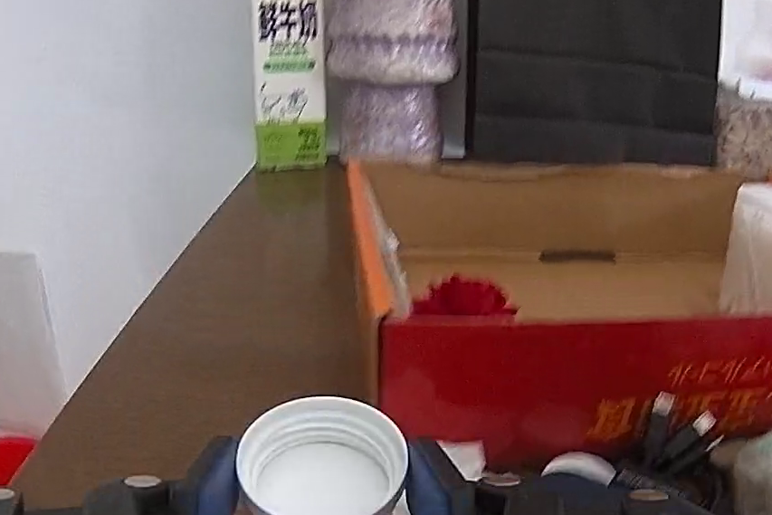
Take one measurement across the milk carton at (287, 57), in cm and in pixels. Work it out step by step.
True size: about 7.1 cm
Endpoints: (254, 58), (324, 56)
Apparent size = sqrt((324 - 254)^2 + (58 - 56)^2) = 70 px
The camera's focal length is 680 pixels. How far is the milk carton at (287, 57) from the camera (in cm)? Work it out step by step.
Depth = focal length * true size / apparent size = 680 * 7.1 / 70 = 69.0 cm
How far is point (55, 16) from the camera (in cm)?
76.6
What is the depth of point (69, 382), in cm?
100.3
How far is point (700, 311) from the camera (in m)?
0.387
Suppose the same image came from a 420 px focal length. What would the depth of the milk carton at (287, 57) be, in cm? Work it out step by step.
Depth = focal length * true size / apparent size = 420 * 7.1 / 70 = 42.6 cm
